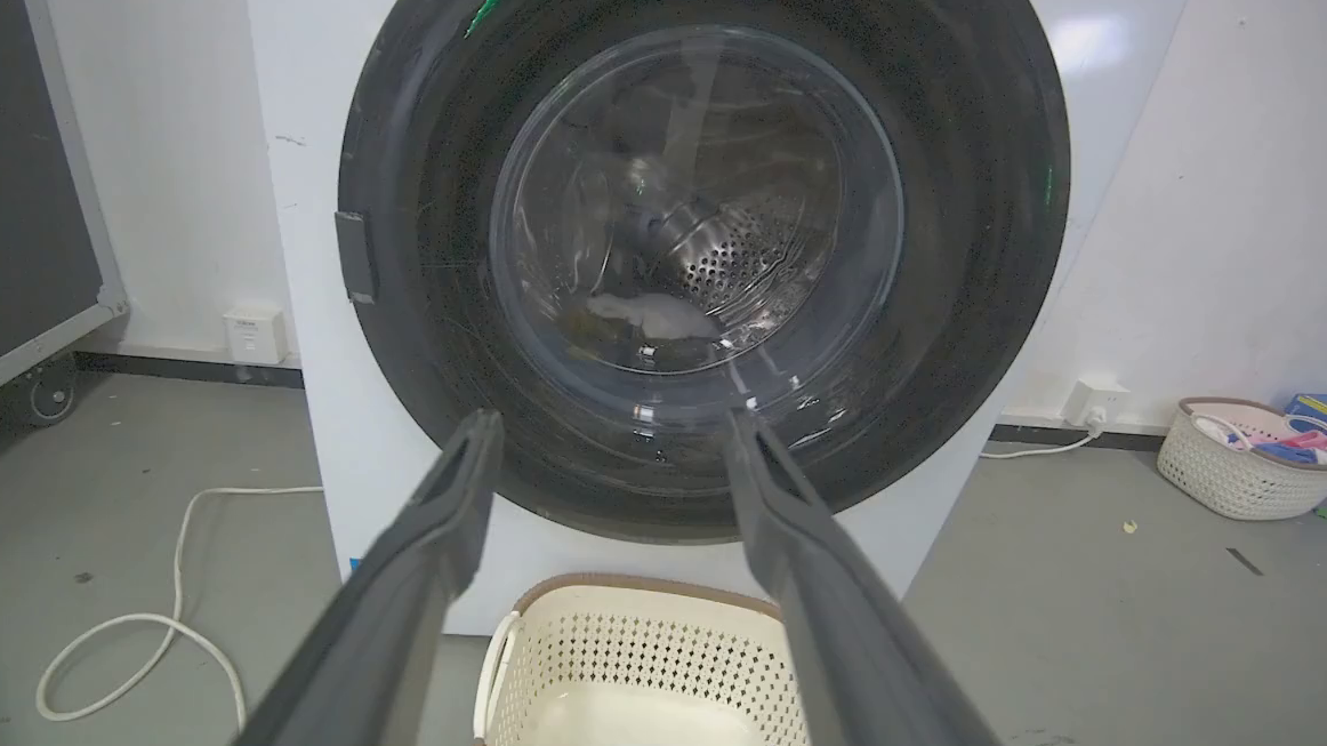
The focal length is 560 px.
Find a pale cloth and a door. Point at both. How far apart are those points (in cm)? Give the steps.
Pale cloth: at (652, 318), depth ≈ 48.5 cm
Door: at (418, 373), depth ≈ 42.7 cm
Difference in the image plane ≈ 18.9 cm
Depth difference = 48.5 − 42.7 = 5.8 cm
Total distance = √(difference in the image plane² + depth difference²) = √(18.9² + 5.8²) = 19.8 cm
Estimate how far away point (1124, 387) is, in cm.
112.3
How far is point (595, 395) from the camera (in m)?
0.493
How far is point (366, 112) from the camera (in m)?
0.344
